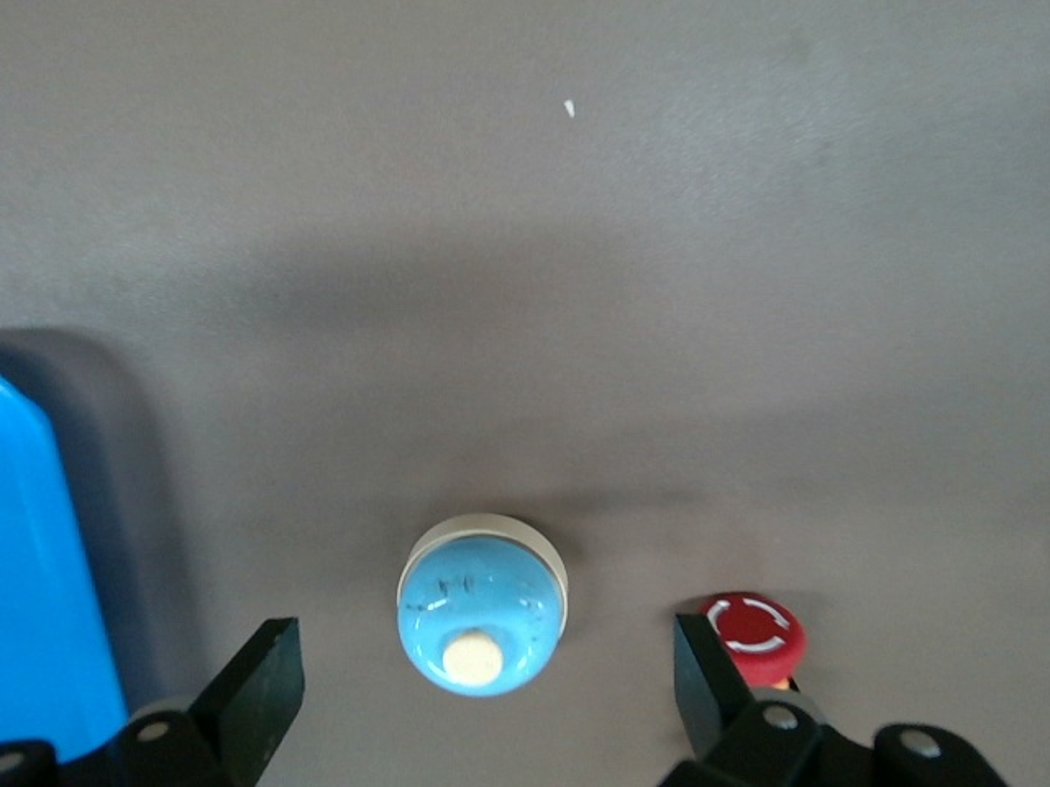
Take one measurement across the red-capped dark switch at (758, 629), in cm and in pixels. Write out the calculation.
Real span ≈ 3.5 cm
Endpoints: (734, 592), (790, 679)
Span in pixels = √((790 - 734)² + (679 - 592)²) = 103 px
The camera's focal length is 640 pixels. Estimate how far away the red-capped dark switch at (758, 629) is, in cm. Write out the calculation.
Distance = focal length · real span / span in pixels = 640 · 3.5 / 103 = 21.7 cm
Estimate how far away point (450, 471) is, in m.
0.236
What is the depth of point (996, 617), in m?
0.242
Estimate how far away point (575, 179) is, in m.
0.206
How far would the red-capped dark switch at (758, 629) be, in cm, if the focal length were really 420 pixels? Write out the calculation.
Distance = focal length · real span / span in pixels = 420 · 3.5 / 103 = 14.3 cm
